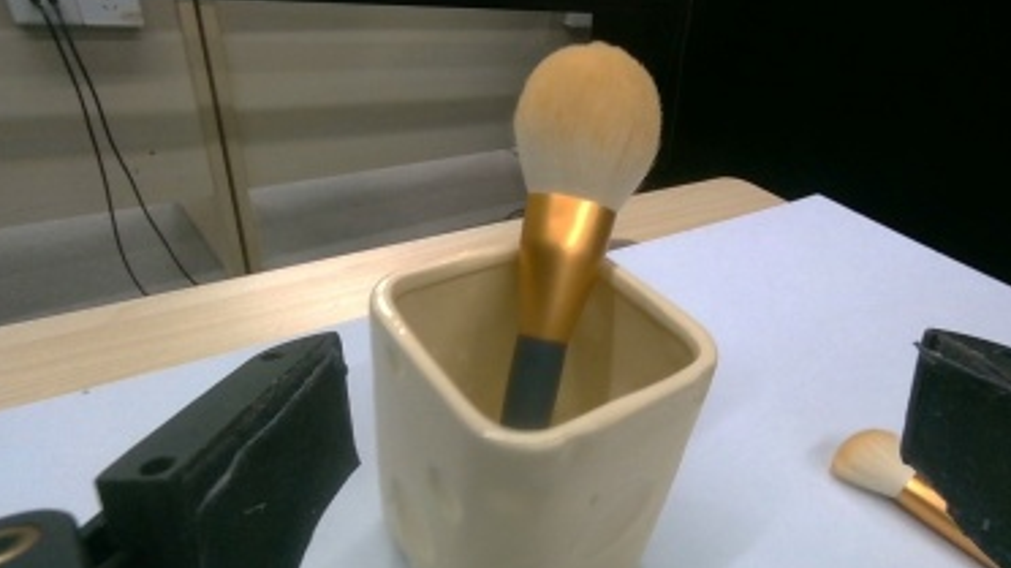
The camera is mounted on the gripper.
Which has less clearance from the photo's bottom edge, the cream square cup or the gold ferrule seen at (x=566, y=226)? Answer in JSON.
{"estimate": "the cream square cup"}
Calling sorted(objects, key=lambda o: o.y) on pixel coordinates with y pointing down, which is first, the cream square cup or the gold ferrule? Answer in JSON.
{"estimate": "the gold ferrule"}
